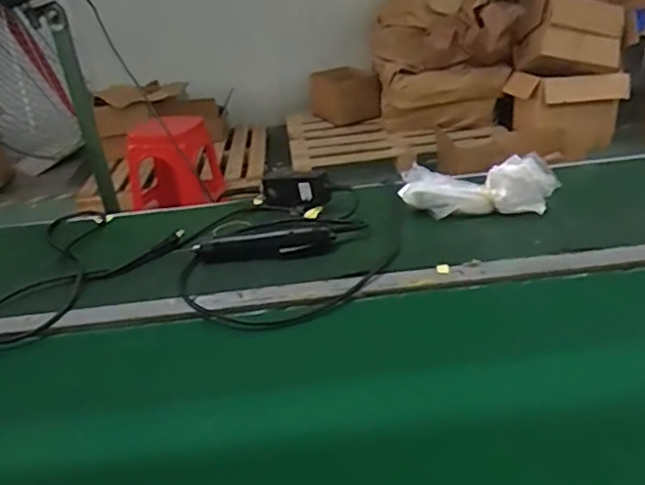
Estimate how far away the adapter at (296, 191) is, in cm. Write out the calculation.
Edge pixels: (262, 190), (331, 190)
Actual span ~ 11.4 cm
Span in pixels = 331 - 262 = 69 px
Focal length ~ 600 px
Distance from the camera = focal length * actual span / span in pixels = 600 * 11.4 / 69 = 99.1 cm
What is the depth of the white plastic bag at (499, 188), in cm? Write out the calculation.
Edge pixels: (397, 192), (560, 184)
Actual span ~ 25.0 cm
Span in pixels = sqrt((560 - 397)**2 + (192 - 184)**2) = 163 px
Distance from the camera = focal length * actual span / span in pixels = 600 * 25.0 / 163 = 92.0 cm
